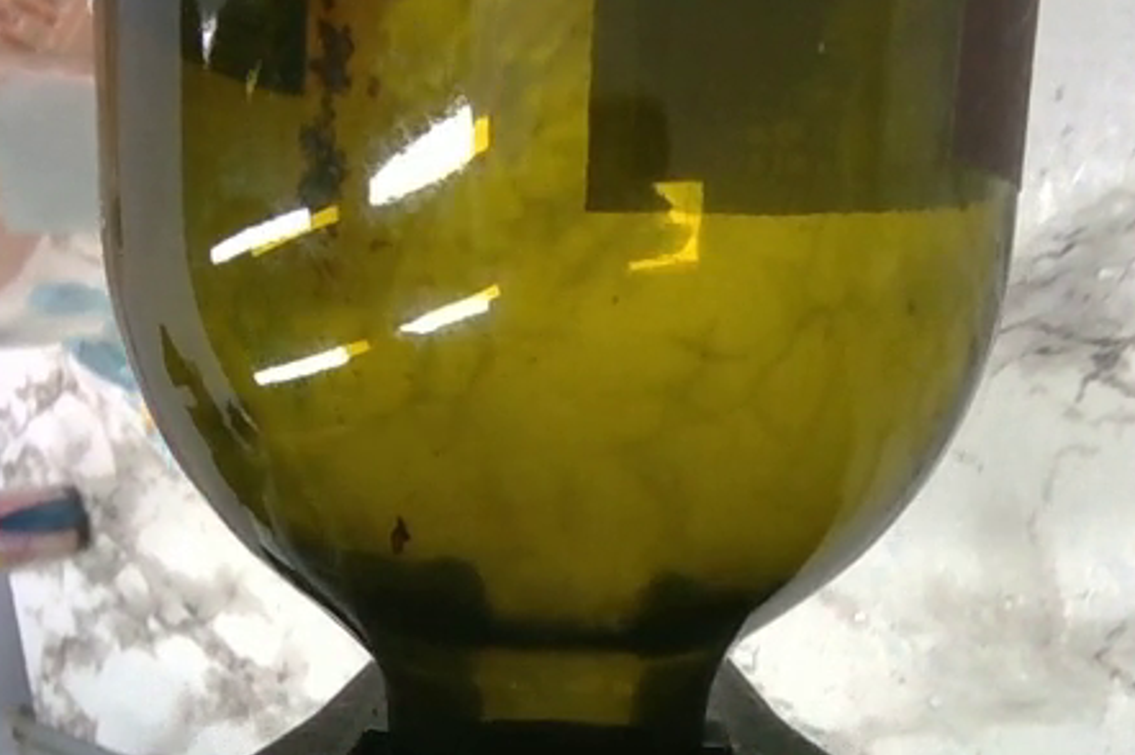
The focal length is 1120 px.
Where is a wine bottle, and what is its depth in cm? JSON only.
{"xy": [563, 142], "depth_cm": 7.1}
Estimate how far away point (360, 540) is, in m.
0.083
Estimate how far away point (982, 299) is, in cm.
8.9
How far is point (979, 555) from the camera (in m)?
0.266
